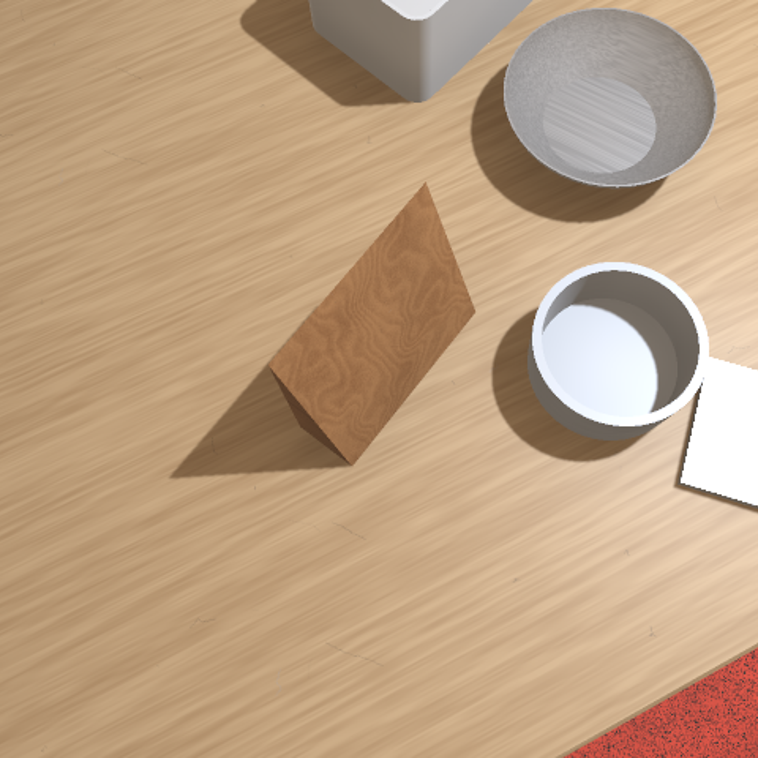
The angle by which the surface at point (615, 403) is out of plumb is 90 deg.
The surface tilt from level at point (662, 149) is 40 deg.
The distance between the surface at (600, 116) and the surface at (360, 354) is 0.209 metres.
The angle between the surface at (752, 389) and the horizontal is 0 deg.
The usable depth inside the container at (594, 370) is 0.030 metres.
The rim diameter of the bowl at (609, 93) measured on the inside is 0.109 metres.
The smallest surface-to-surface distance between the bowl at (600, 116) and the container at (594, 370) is 0.043 metres.
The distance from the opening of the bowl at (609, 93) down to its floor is 0.027 metres.
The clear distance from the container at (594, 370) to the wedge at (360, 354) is 0.032 metres.
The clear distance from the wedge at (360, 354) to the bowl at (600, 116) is 0.075 metres.
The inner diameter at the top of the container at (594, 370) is 0.074 metres.
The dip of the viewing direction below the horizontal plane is 71 deg.
